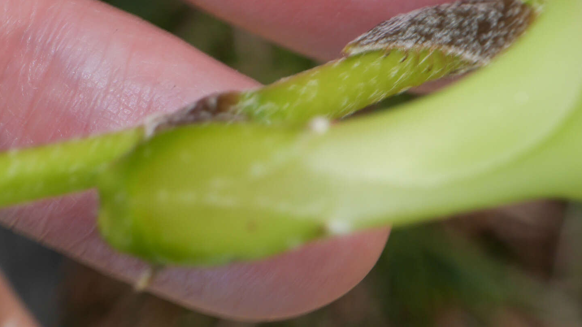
Prompt: What does the speckled brown bract at (453, 29) measure across, in millimetres? Roughly is fine.
Response: About 7 millimeters

Prompt: What's the span of the speckled brown bract at (453, 29) along its longest direction, in millimetres? Roughly is fine.
Response: About 19 millimeters

Prompt: Who's closer to the camera, the speckled brown bract at (453, 29) or the green blurred plant part?
Response: The green blurred plant part

